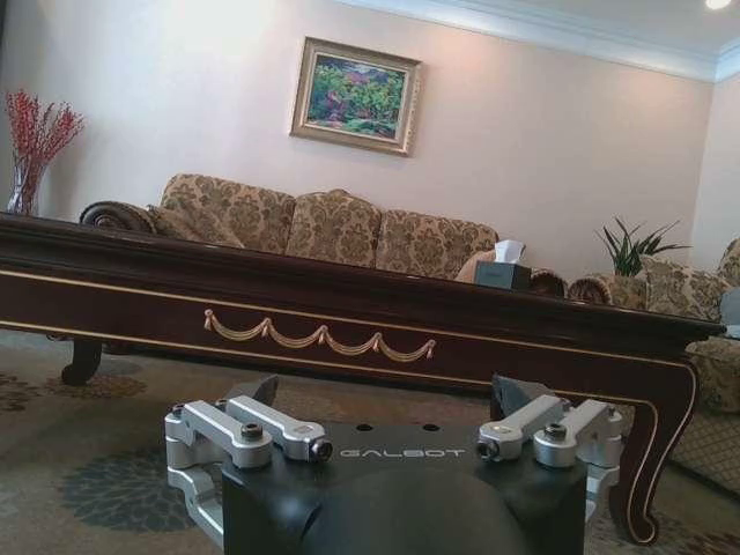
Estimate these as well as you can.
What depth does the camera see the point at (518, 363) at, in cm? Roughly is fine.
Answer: 93 centimetres
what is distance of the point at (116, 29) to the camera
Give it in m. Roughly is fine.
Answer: 2.78 metres
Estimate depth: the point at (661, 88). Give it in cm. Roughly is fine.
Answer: 321 centimetres
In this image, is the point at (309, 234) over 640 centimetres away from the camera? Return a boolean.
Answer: false
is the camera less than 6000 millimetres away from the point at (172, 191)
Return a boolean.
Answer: true
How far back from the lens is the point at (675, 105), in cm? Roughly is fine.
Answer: 322 centimetres
